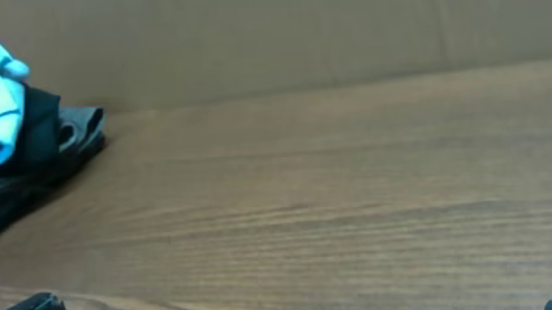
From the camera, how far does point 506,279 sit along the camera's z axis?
31.5cm

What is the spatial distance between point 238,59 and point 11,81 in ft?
0.93

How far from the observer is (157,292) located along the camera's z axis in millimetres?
414

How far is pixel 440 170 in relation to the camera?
436 mm

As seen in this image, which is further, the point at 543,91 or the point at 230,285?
the point at 543,91

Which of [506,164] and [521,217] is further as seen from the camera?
[506,164]

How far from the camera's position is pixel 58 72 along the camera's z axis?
0.84 meters

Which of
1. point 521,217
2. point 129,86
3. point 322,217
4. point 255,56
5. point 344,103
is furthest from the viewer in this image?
point 129,86

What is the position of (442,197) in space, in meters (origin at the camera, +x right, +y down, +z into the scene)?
(0.135, 0.034, 0.404)

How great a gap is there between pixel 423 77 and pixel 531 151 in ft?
0.71

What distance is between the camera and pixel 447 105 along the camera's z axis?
532mm

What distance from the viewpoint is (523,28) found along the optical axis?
21.58 inches

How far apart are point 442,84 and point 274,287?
13.07 inches

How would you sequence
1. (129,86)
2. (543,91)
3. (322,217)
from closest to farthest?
(322,217), (543,91), (129,86)

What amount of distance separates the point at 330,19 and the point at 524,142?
29.1 centimetres

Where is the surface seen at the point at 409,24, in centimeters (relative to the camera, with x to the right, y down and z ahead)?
(16.1, -15.7, 59.1)

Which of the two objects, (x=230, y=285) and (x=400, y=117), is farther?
(x=400, y=117)

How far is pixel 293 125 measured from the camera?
60.7 centimetres

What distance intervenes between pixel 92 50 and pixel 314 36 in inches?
14.32

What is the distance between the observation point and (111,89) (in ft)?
2.69

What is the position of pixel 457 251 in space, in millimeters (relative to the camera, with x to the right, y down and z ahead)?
(128, 67, 349)

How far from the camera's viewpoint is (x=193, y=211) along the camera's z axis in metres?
0.51

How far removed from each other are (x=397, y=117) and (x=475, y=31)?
0.14 m
